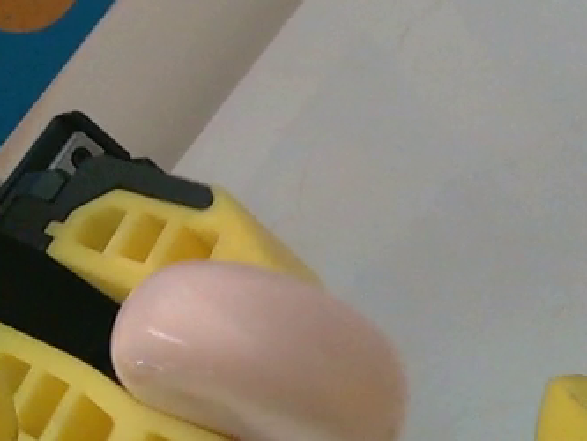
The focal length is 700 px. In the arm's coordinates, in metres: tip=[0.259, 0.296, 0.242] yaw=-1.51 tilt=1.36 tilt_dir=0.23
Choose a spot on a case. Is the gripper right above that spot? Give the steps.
Case: at (289, 353)
Going straight down, the gripper lands at: (276, 407)
Gap right in the image ≈ 0.003 m
Gap up in the image ≈ 0.006 m
Image right, in the arm's axes = (cos(yaw), sin(yaw)) = (cos(-1.51), sin(-1.51)) = (0.061, -0.998)
Image up, in the arm's axes = (-sin(yaw), cos(yaw)) = (0.998, 0.061)
Move = gap right × image right + gap up × image up = 0.003 × (0.061, -0.998) + 0.006 × (0.998, 0.061) = (0.006, -0.003) m
Target = tip + move = (0.259, 0.296) + (0.006, -0.003) = (0.265, 0.293) m
Length of the move = √(0.006² + (-0.003)²) = 0.007 m
Lined up (within 0.02 m)? 0.007 < 0.02, so yes
